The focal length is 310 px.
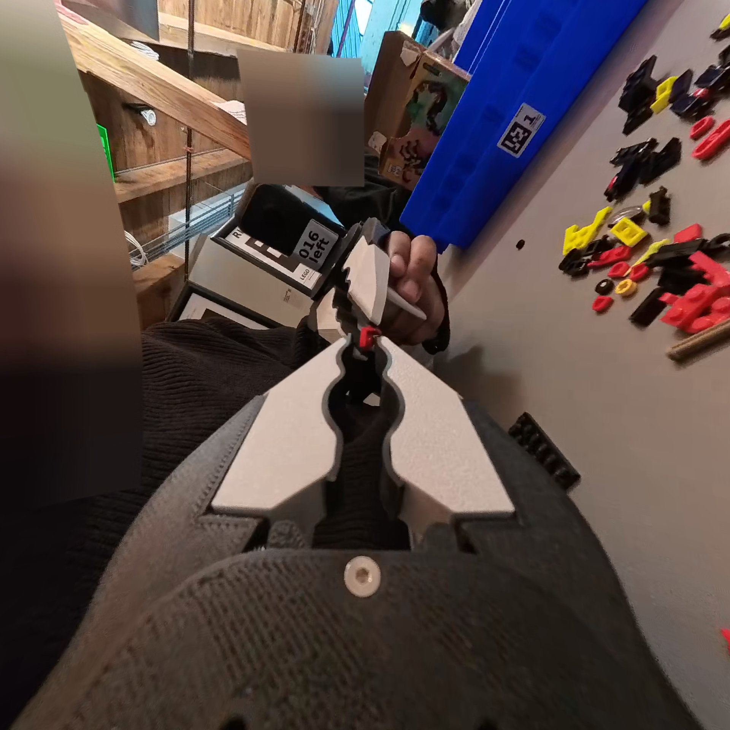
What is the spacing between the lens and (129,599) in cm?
5.0

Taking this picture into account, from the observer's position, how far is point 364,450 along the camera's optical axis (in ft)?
0.868

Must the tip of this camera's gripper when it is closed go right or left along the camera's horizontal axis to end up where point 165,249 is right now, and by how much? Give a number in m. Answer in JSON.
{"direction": "left", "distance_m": 2.547}

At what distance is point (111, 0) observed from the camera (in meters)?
1.582

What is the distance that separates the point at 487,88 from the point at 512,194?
10.5cm

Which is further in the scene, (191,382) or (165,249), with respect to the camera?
(165,249)

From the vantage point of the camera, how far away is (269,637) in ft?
0.142

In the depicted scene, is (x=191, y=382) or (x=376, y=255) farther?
(x=191, y=382)

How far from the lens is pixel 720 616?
0.078 m

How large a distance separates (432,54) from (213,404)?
0.478 metres

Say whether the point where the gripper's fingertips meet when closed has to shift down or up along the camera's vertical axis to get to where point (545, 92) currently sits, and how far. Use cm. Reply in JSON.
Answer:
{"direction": "up", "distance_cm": 25.5}

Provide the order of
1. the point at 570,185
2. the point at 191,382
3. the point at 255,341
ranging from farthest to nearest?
1. the point at 255,341
2. the point at 191,382
3. the point at 570,185

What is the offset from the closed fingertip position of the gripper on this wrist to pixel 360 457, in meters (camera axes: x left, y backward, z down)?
(0.004, -0.106, 0.092)

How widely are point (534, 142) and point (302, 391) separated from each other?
1.311 ft

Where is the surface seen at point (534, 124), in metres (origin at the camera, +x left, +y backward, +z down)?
(-0.177, -0.321, -0.253)

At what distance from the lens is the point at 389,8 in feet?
14.380

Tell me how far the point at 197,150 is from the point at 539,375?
5135 millimetres

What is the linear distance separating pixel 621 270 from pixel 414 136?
1.255 ft

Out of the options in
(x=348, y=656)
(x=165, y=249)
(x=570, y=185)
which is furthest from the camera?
(x=165, y=249)

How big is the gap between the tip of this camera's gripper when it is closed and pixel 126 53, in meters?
2.484

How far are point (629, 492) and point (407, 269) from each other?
160 millimetres

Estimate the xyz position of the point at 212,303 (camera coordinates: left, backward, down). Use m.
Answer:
(0.412, -0.830, -0.167)

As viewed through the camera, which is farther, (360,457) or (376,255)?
(360,457)

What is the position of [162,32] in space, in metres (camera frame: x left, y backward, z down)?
(1.685, -2.554, -2.769)

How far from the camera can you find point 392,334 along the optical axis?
0.848 feet

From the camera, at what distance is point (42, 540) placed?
0.180m

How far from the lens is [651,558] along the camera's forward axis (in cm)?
9.6
